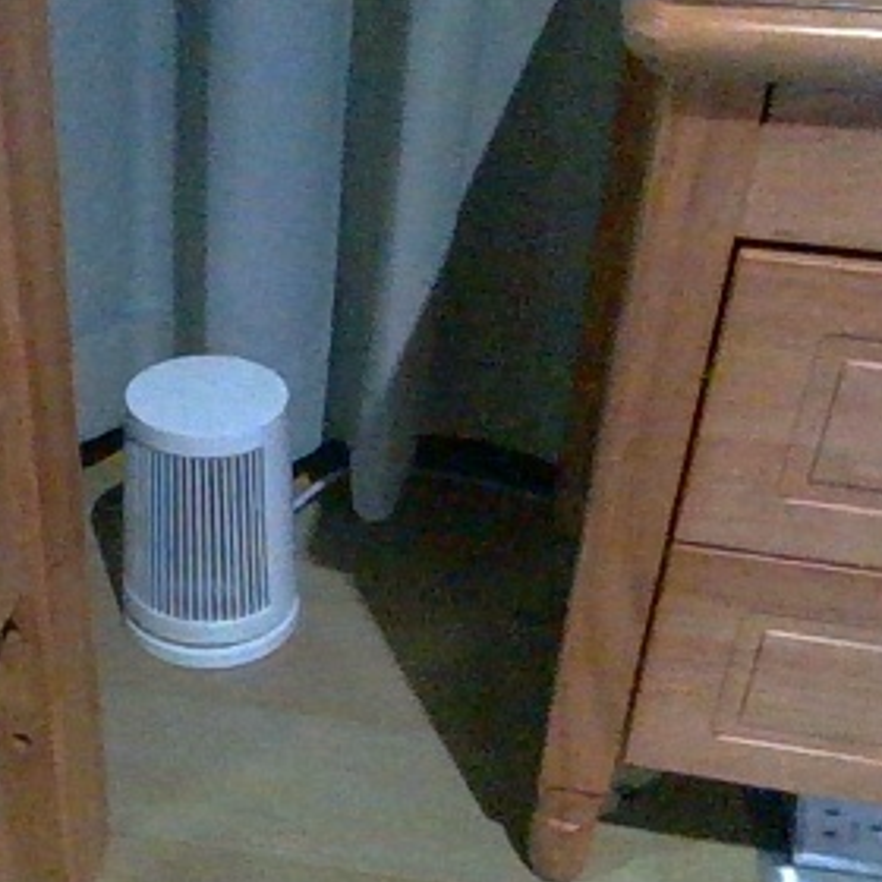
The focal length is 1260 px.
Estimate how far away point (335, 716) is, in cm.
82.1
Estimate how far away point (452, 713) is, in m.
0.82
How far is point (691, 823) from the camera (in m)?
0.74
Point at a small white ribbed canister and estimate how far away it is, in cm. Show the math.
Location: (206, 596)
Edge pixels: (211, 357), (211, 666)
Size in pixels = 666 - 357 = 309 px
Actual size ≈ 21.7 cm
Depth = focal length * actual size / size in pixels = 1260 * 21.7 / 309 = 88.5 cm
